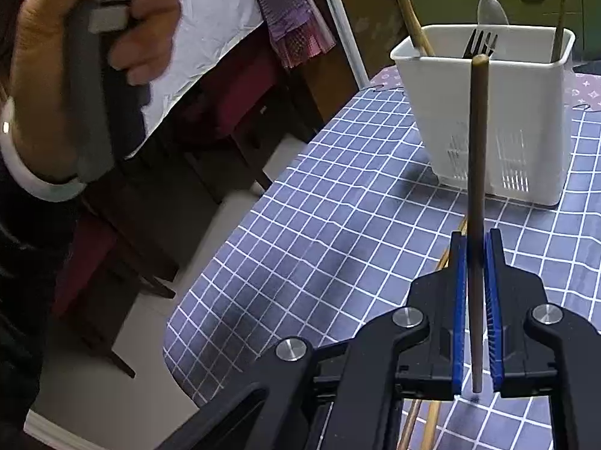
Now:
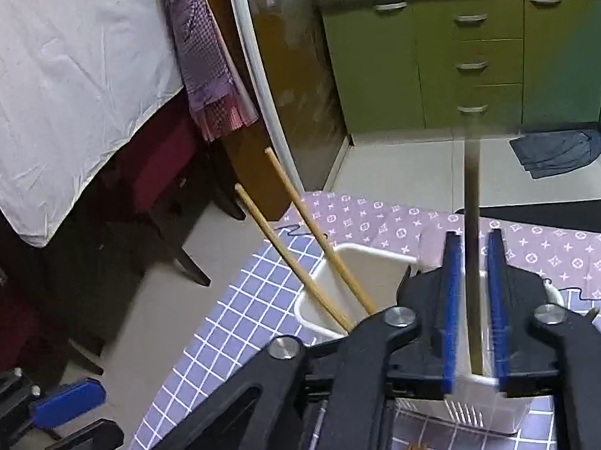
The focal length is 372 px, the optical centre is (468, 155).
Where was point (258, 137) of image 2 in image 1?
[335, 63]
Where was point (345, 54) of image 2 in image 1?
out of view
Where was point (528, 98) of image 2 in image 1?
[588, 26]
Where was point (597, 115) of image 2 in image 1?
out of view
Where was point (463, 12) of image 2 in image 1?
out of view
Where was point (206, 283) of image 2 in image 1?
hidden
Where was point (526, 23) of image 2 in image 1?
out of view
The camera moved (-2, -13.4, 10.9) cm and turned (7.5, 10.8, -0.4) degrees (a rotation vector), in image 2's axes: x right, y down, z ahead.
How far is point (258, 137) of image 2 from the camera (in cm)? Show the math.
Match in image 1: (335, 63)
Lens distortion: too large to triangulate
Estimated depth ≈ 118.5 cm
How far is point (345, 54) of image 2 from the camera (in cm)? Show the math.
Match in image 1: out of view, so can't triangulate
Estimated depth ≈ 156.8 cm
